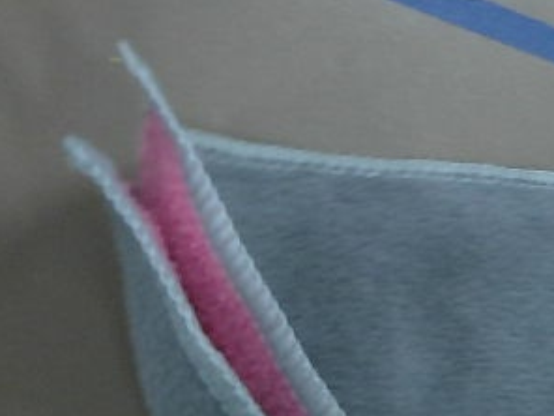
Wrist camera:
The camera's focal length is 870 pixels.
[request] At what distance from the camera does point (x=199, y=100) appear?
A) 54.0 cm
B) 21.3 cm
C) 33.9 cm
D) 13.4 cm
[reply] B) 21.3 cm
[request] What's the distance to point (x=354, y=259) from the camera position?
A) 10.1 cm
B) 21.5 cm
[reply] B) 21.5 cm
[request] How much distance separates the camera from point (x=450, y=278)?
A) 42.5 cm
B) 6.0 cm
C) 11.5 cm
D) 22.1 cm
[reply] D) 22.1 cm
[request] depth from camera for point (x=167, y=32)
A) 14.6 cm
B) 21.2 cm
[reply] B) 21.2 cm
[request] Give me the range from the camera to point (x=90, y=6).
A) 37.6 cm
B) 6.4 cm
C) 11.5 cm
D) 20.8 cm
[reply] D) 20.8 cm
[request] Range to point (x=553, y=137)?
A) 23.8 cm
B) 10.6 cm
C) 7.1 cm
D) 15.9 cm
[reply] A) 23.8 cm
